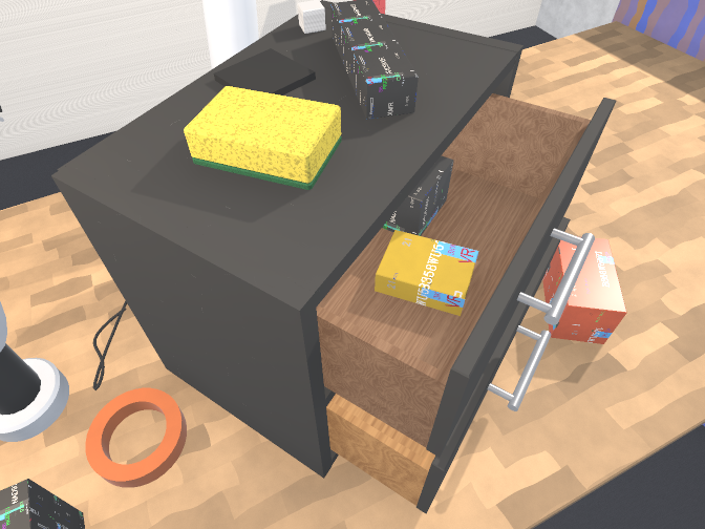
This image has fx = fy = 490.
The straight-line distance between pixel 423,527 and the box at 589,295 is 344 millimetres.
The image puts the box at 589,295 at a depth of 633 millimetres.
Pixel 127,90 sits 2437 millimetres from the camera.
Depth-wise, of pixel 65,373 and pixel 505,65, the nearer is pixel 505,65.
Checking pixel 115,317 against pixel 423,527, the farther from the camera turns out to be pixel 115,317.
